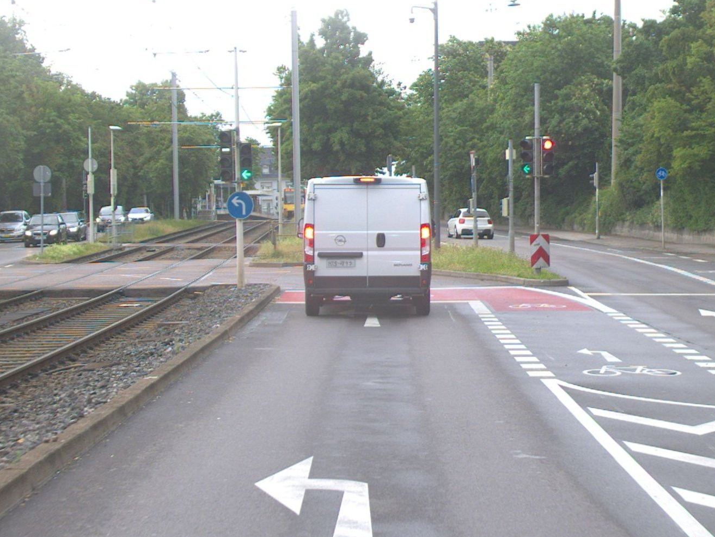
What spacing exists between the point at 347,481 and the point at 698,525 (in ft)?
7.76

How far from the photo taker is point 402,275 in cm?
2894

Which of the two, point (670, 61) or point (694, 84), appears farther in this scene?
point (670, 61)

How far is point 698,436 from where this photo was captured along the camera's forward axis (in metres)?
13.6

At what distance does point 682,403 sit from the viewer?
15.8 metres

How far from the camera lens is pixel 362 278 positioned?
29111 mm

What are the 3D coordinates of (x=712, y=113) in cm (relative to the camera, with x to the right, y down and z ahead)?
(1343, -580, 7026)

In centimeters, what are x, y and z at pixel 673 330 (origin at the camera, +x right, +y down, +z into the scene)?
(435, 84, 2557)

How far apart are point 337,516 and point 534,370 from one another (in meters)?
9.56

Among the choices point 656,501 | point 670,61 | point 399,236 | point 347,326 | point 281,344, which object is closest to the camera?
point 656,501

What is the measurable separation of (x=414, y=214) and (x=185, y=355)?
9316 mm

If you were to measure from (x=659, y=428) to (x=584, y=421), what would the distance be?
71 centimetres

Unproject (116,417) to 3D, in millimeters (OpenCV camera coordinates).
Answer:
(-1747, 1070, 13584)

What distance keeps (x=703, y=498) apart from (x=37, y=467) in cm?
378

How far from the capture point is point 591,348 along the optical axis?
885 inches

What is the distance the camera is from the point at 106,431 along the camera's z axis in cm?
1284

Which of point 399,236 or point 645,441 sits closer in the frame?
point 645,441

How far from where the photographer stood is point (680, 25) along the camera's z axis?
77.4 metres

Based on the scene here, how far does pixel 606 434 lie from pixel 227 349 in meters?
9.12

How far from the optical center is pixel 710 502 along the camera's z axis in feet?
33.6

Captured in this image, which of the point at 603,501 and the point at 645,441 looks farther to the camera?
the point at 645,441

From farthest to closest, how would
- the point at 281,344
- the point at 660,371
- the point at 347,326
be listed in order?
the point at 347,326
the point at 281,344
the point at 660,371

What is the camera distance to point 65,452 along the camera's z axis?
11366mm
